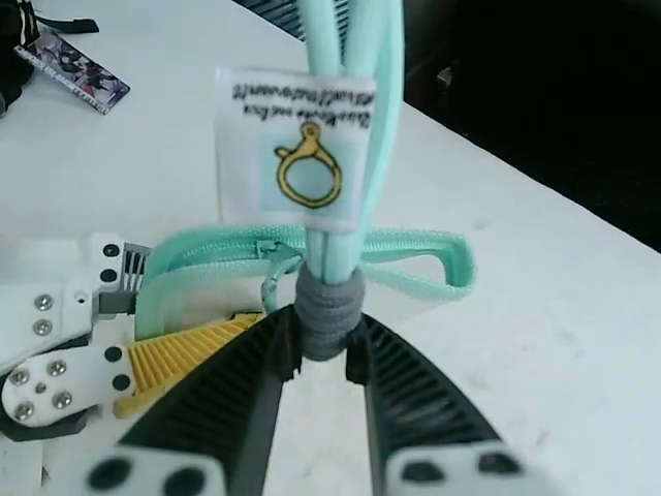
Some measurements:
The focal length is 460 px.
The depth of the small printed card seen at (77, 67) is 0.464 meters.
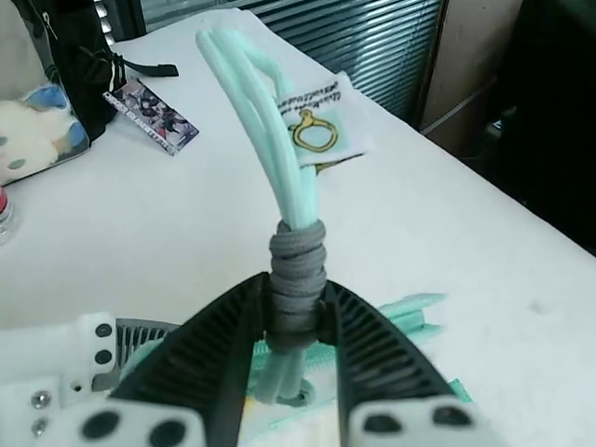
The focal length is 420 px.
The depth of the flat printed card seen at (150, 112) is 0.466 meters.
